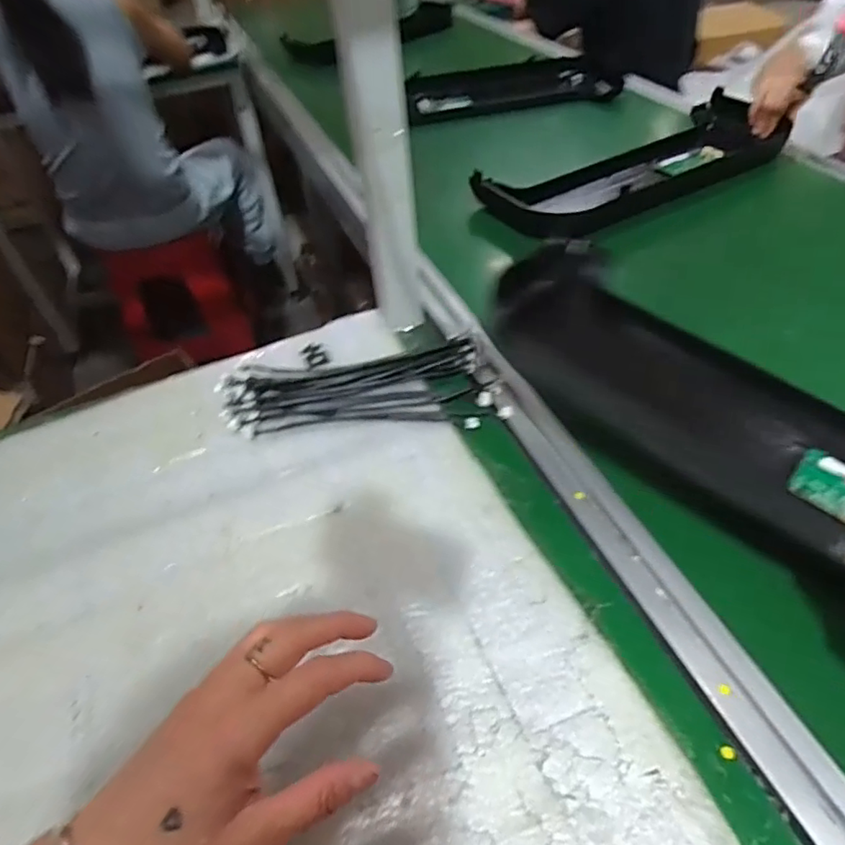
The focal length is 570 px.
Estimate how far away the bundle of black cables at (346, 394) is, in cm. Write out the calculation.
Edge pixels: (218, 390), (499, 381)
True span: about 27.0 cm
Apparent span = sqrt((499 - 218)^2 + (390 - 381)^2) = 281 px
Depth = focal length * true span / apparent span = 570 * 27.0 / 281 = 54.8 cm
